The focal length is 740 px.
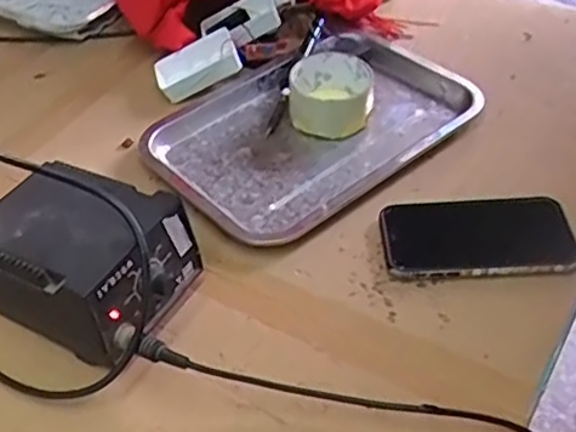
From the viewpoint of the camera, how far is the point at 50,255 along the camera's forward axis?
0.518m

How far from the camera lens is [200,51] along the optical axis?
2.659 ft

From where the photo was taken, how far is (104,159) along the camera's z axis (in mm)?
732

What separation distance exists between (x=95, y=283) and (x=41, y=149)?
1.046ft

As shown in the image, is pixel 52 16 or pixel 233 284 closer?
pixel 233 284

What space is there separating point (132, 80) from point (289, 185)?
230 mm

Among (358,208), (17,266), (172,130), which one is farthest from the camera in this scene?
(172,130)

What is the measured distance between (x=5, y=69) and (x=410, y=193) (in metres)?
0.495

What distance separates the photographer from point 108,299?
0.520m

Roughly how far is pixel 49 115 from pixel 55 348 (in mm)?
328

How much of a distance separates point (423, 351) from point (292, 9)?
456 mm

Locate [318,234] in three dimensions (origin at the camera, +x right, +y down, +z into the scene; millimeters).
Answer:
(26, 16, 643)

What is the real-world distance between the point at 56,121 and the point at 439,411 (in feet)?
1.663

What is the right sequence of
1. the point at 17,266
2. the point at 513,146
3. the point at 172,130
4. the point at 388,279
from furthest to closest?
the point at 513,146
the point at 172,130
the point at 388,279
the point at 17,266

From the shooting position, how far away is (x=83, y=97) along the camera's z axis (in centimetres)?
79.7

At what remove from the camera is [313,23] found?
81.9cm

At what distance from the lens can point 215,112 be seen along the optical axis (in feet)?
2.490

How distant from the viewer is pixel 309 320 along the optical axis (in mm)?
573

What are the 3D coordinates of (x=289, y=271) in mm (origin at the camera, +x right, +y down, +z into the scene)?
(1, 45, 611)

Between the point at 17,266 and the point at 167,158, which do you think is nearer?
the point at 17,266

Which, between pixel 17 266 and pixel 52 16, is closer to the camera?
pixel 17 266

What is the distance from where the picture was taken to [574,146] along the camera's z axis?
829 millimetres

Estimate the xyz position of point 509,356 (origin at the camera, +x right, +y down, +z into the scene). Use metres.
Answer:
(0.160, 0.101, 0.542)
